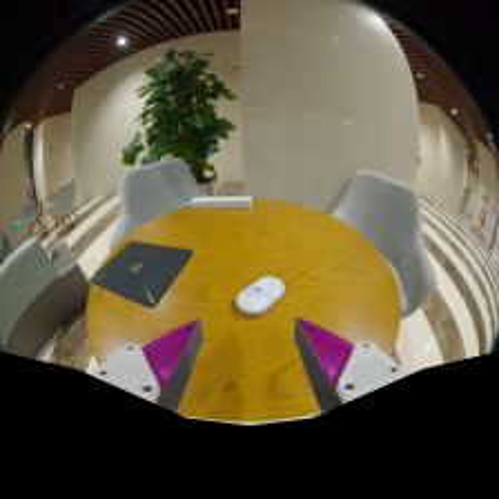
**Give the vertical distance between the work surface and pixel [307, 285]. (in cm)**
0.0 centimetres

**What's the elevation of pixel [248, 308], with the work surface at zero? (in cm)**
1.6 centimetres

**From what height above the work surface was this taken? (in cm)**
29.2 centimetres

